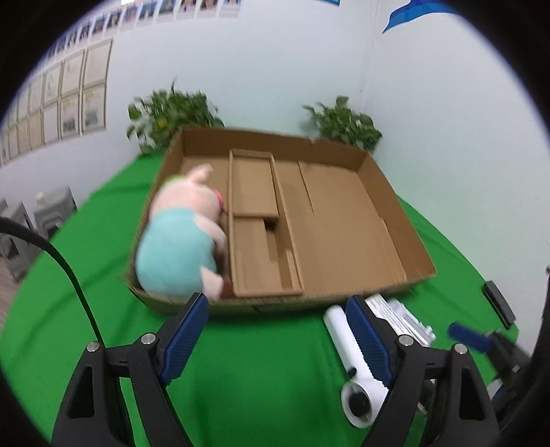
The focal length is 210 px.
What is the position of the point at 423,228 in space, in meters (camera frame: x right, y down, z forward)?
(0.491, -0.028, 0.593)

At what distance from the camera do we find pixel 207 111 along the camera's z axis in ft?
3.231

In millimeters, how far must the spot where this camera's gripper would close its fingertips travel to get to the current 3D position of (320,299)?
119

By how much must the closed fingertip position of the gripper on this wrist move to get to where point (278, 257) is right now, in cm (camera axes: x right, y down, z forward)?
(0.1, -0.6, 16.0)

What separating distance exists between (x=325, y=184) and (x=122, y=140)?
144.8cm

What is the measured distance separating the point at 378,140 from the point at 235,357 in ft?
3.861

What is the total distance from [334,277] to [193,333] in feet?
0.877

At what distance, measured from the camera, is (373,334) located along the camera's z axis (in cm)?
7.8

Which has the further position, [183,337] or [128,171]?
[128,171]

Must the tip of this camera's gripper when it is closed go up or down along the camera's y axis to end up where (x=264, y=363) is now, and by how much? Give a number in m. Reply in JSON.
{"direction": "down", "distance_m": 0.110}

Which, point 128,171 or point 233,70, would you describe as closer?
point 128,171

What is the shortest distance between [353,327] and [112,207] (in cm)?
55.5

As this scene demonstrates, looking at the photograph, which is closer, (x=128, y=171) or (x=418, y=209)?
(x=128, y=171)

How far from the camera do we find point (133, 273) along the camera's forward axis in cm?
18.1

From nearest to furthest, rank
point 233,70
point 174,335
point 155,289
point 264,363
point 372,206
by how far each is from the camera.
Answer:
point 174,335, point 155,289, point 264,363, point 372,206, point 233,70

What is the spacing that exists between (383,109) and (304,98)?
1.595 feet

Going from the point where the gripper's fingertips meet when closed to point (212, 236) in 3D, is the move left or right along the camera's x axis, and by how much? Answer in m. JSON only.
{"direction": "left", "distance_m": 0.067}

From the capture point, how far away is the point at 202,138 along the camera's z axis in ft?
1.318

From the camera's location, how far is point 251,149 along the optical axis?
445 millimetres

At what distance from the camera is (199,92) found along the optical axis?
1014mm

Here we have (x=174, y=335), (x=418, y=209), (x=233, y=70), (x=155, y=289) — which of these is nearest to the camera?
(x=174, y=335)

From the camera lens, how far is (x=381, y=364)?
0.065 metres

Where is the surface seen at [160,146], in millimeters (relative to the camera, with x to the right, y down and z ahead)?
(-548, -419, 810)

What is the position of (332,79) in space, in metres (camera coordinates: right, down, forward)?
(0.335, -0.973, 1.022)

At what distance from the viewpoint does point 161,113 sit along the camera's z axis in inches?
32.67

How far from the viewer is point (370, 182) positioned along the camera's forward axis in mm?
501

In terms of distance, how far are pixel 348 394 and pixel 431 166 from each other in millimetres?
852
